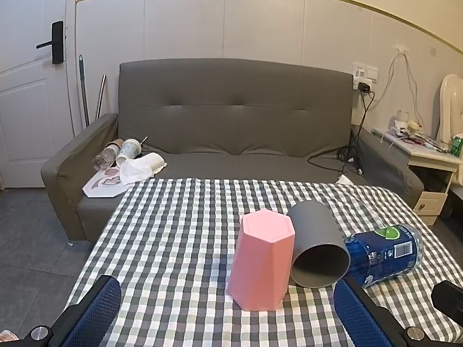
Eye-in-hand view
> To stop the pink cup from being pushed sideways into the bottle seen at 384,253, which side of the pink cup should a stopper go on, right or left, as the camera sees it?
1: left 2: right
2
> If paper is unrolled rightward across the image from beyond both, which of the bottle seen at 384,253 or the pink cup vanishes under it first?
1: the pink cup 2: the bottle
1
